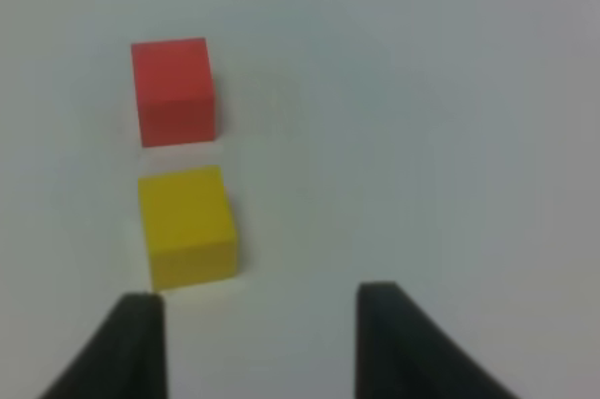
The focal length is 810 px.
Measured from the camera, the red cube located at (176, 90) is 416 mm away.
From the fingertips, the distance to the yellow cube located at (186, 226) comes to 250 mm.
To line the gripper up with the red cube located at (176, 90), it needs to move 19 mm to the left.
